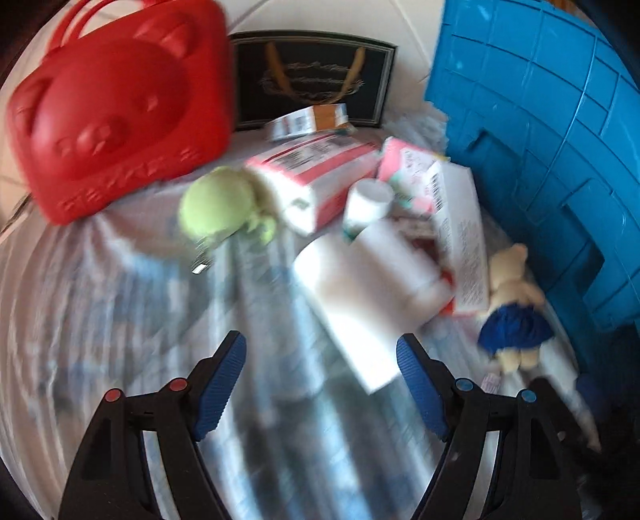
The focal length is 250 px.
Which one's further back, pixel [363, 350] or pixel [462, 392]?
pixel [363, 350]
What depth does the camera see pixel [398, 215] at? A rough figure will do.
20 cm
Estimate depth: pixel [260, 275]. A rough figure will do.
18 cm
